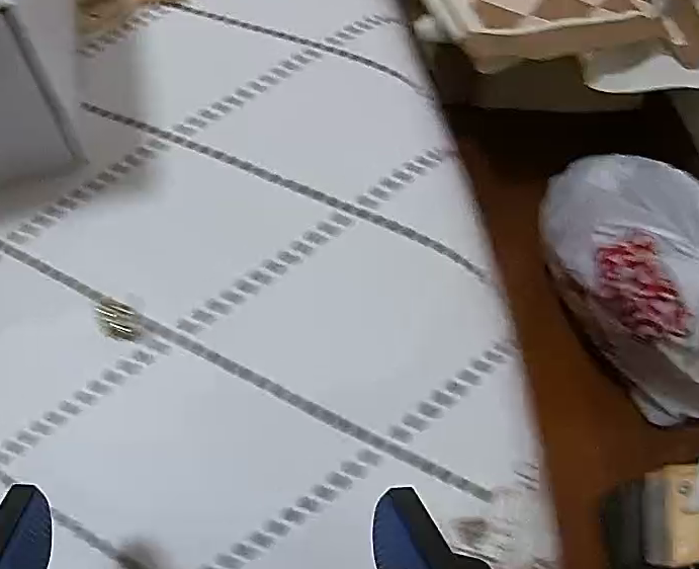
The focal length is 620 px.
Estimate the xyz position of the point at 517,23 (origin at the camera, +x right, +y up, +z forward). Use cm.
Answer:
(17.5, 25.4, 56.4)

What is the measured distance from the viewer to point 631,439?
0.62 m

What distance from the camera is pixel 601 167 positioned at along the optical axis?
0.64 meters

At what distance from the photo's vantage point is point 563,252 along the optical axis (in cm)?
60.5

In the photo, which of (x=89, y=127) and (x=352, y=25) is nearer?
(x=89, y=127)

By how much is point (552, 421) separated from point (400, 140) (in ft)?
1.66

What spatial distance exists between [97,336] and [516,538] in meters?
0.12

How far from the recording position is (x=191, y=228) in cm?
17.8

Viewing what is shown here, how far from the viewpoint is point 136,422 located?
0.15m

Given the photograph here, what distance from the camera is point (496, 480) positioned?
15.4cm

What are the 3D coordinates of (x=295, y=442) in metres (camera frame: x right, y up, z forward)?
(-0.013, -0.040, 0.154)

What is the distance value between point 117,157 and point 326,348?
9.1cm

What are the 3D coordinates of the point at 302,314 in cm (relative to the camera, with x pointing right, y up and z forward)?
(-1.3, -0.8, 16.9)

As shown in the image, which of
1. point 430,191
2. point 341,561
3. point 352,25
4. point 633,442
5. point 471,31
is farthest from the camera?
point 633,442

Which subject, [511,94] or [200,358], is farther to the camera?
[511,94]

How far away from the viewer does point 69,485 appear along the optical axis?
0.14 meters

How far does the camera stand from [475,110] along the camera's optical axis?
0.78 m

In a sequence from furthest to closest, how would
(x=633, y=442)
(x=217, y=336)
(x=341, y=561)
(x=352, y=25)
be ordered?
(x=633, y=442) > (x=352, y=25) > (x=217, y=336) > (x=341, y=561)

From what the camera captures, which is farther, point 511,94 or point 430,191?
point 511,94

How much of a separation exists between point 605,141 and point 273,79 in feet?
2.28

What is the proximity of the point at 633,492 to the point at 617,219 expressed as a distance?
0.881ft

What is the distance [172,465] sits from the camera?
14.9 cm

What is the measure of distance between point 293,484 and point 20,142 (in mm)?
127
